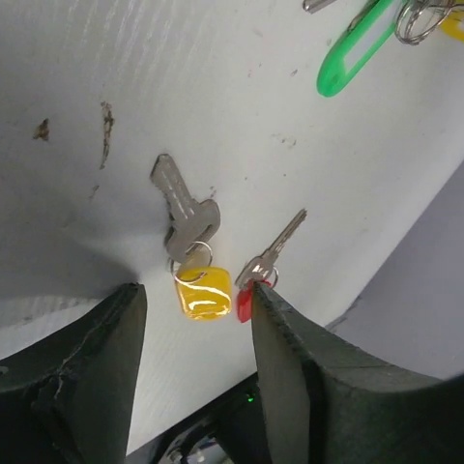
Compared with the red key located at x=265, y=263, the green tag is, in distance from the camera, closer.
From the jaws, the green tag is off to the right as seen in the photo.
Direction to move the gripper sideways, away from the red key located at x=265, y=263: left.
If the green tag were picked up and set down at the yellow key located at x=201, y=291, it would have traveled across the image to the left.
